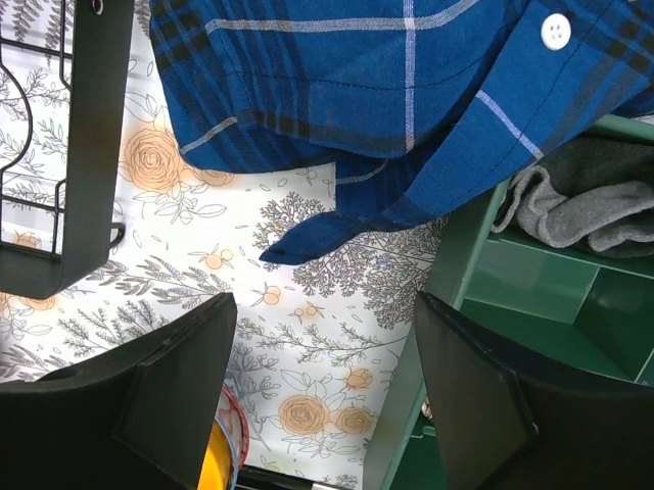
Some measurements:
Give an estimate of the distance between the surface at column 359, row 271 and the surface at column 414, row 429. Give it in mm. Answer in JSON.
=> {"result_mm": 105}
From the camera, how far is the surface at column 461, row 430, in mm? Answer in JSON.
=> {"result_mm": 96}
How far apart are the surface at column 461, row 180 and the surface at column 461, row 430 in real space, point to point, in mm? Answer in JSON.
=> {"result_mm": 89}
